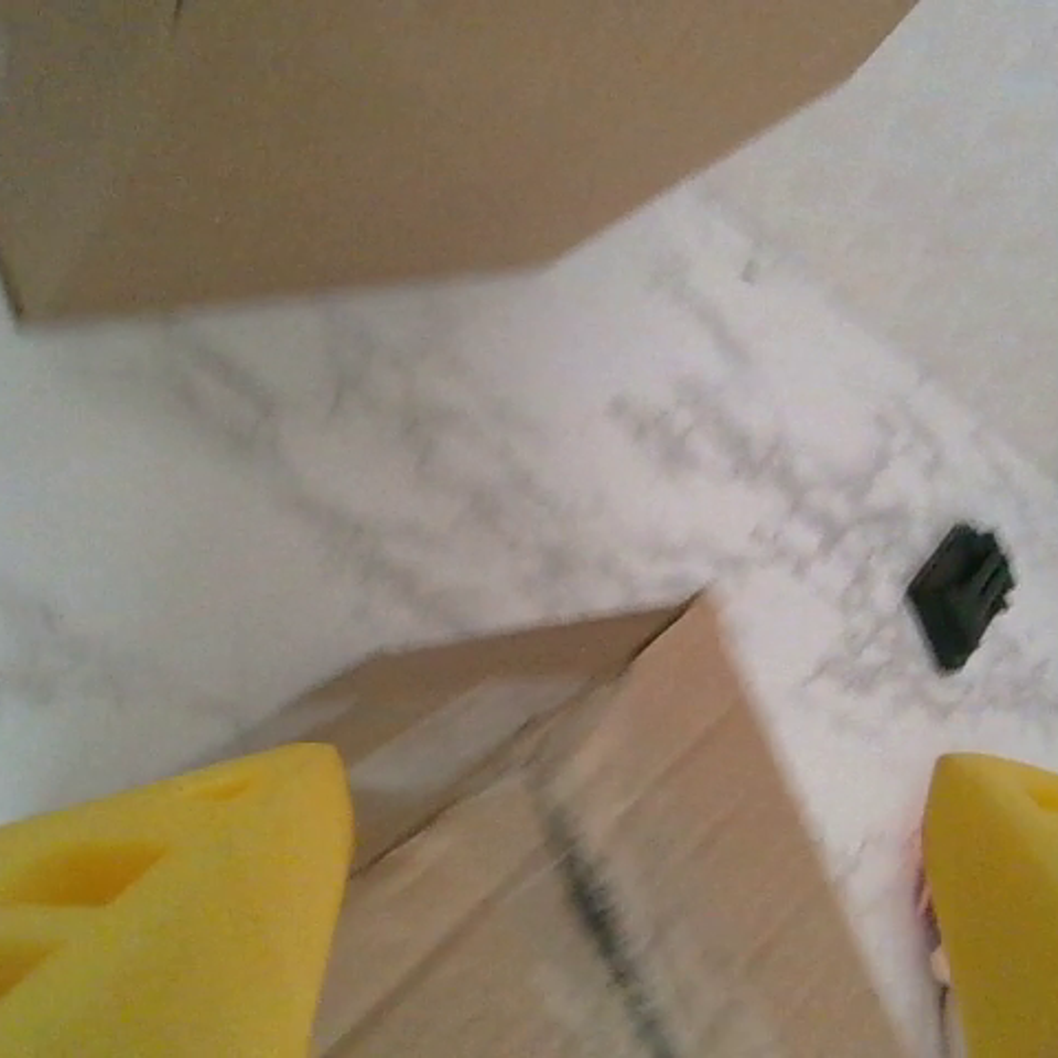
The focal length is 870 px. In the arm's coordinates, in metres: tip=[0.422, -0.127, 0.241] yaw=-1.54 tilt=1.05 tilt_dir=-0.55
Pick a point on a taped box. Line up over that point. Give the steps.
Taped box: at (591, 880)
Spot straight below the gripper: (107, 781)
Gap right in the picture: about 0.050 m
Gap up in the picture: about -0.018 m
Picture right, in the arm's axes = (cos(yaw), sin(yaw)) = (cos(-1.54), sin(-1.54)) = (0.031, -1.000)
Picture up, in the arm's axes = (-sin(yaw), cos(yaw)) = (1.000, 0.031)
Move = gap right * picture right + gap up * picture up = 0.050 * (0.031, -1.000) + (-0.018) * (1.000, 0.031) = (-0.016, -0.051) m
New position = tip + move = (0.422, -0.127) + (-0.016, -0.051) = (0.406, -0.178) m
Length of the move = sqrt((-0.016)^2 + (-0.051)^2) = 0.053 m
Lined up before moving (within 0.02 m)? 0.053 >= 0.02, so no
